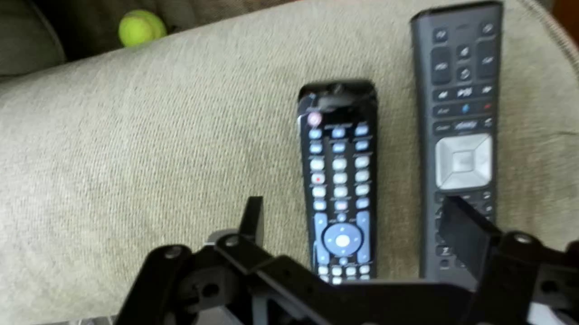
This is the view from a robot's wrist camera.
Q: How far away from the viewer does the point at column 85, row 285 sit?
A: About 303 millimeters.
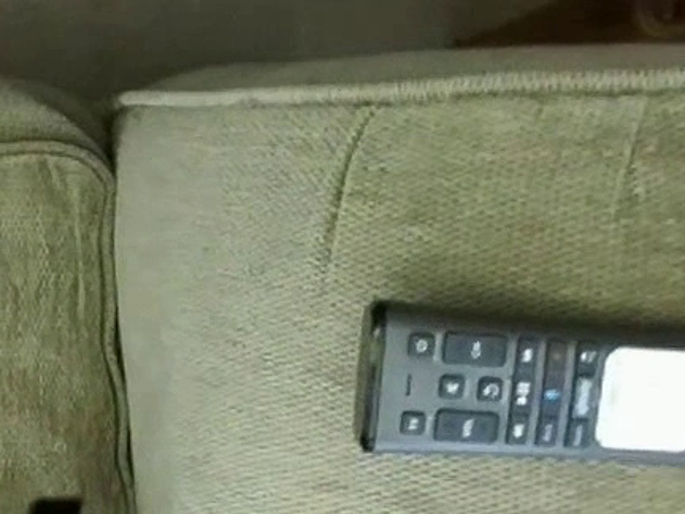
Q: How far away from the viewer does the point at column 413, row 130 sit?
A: About 442 millimeters.
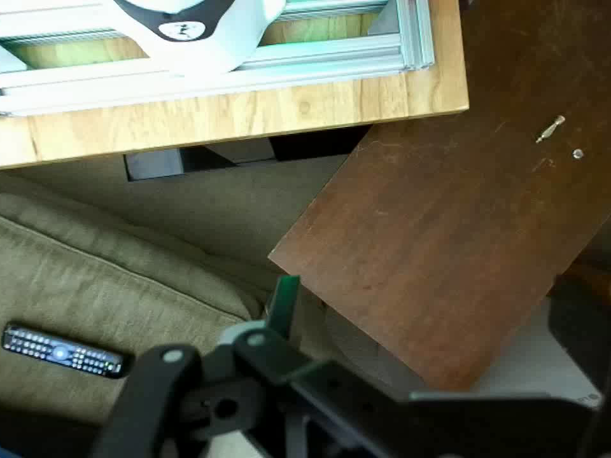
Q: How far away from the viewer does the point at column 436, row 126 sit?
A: About 679 millimeters.
